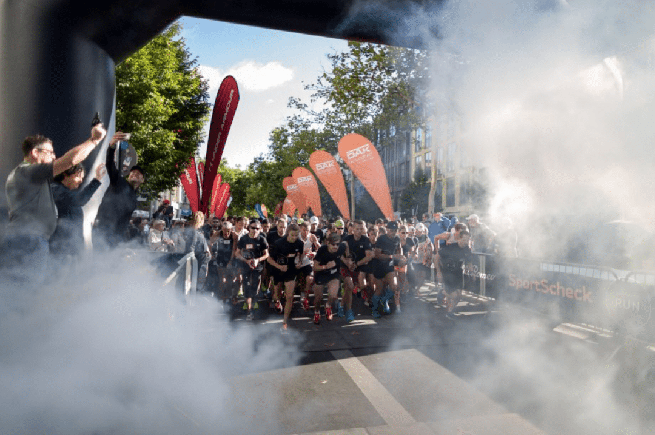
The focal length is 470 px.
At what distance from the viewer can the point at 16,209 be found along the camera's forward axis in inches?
125

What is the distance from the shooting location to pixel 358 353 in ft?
18.1

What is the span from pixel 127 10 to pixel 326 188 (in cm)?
1351

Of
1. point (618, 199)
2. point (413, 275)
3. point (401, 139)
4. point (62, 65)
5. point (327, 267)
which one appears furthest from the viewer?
point (401, 139)

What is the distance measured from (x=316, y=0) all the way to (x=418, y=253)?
7.23 metres

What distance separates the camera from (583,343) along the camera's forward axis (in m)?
5.71

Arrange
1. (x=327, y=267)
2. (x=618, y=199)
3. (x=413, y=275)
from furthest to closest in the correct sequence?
1. (x=413, y=275)
2. (x=327, y=267)
3. (x=618, y=199)

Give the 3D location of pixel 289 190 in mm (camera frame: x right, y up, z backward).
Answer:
(-2115, 1489, -26406)

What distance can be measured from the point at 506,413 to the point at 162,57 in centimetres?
1718

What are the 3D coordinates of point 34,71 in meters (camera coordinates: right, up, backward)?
(-2.35, 1.16, -3.79)

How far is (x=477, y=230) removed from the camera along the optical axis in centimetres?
886

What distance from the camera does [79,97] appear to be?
13.1 ft

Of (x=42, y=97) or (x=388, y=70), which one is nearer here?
(x=42, y=97)

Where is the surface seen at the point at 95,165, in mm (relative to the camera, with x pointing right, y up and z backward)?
(-2147, 483, -4379)

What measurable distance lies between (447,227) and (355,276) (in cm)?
264

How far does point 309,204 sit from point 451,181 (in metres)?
19.6

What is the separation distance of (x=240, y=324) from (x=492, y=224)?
5.25m

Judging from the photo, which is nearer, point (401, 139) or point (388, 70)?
point (388, 70)

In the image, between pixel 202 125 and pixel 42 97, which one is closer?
pixel 42 97

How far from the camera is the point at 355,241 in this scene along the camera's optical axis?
859cm

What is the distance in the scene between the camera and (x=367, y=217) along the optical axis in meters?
44.3

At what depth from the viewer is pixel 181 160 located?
21328 mm

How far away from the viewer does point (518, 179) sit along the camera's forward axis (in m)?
7.10
